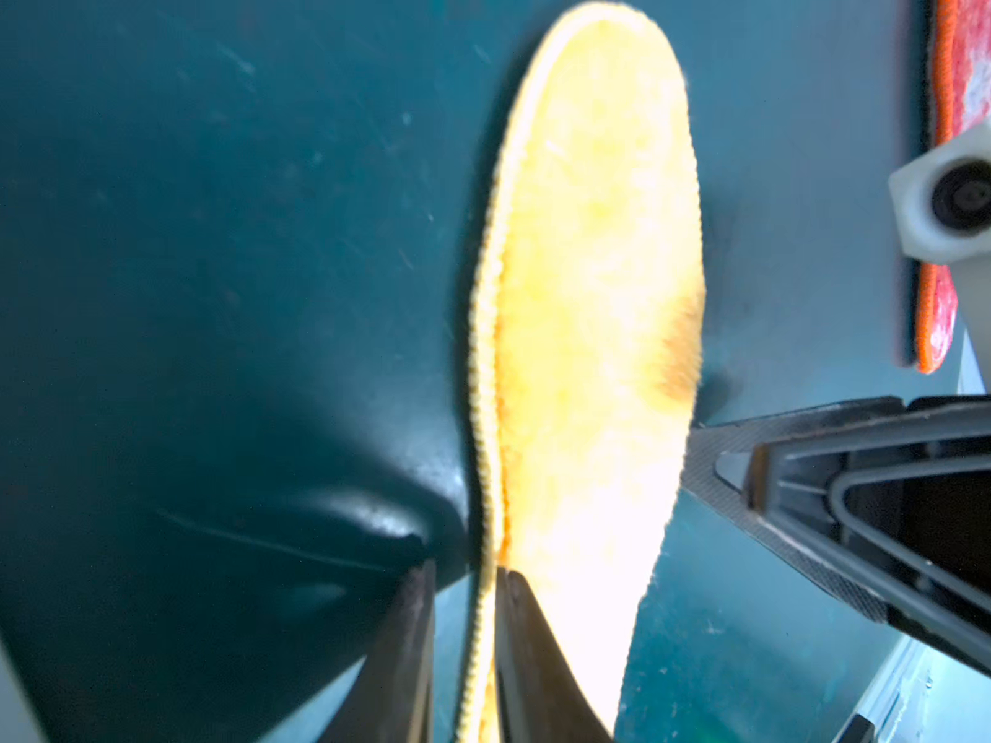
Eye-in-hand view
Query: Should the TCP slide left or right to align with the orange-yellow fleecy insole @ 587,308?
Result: For the orange-yellow fleecy insole, it's right.
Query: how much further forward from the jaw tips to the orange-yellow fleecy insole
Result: Roughly 33 mm ahead of the tips.
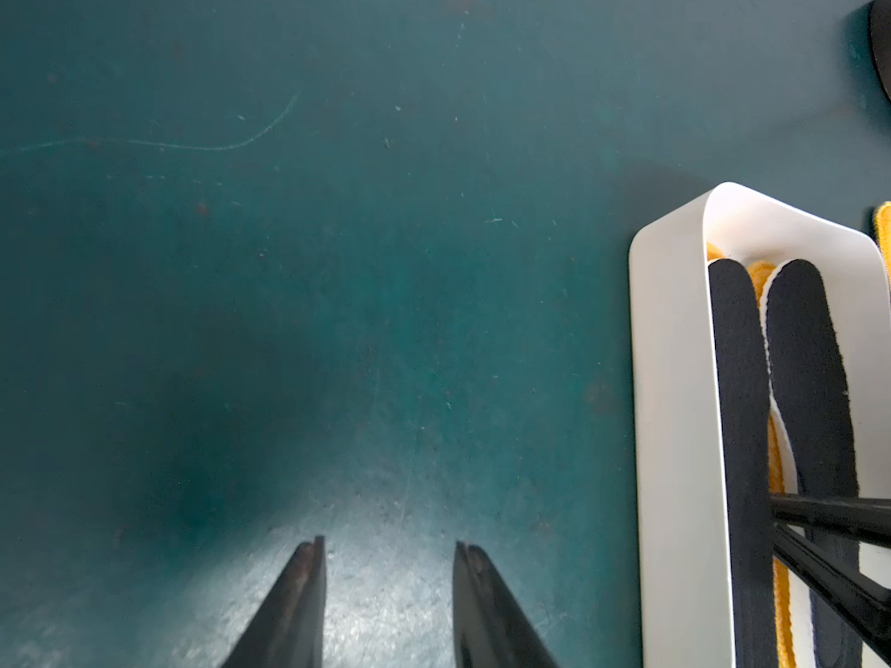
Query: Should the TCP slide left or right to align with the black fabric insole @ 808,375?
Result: For the black fabric insole @ 808,375, it's right.
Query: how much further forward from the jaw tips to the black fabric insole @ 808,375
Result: Roughly 128 mm ahead of the tips.
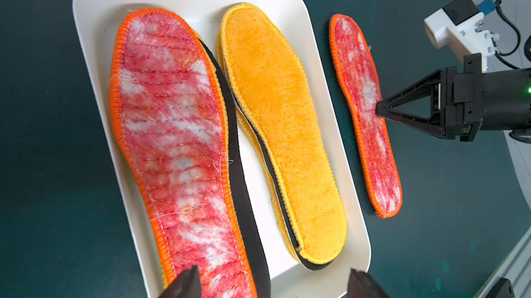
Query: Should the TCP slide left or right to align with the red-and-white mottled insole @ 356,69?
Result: For the red-and-white mottled insole @ 356,69, it's right.
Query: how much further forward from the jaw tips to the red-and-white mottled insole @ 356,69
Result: Roughly 243 mm ahead of the tips.
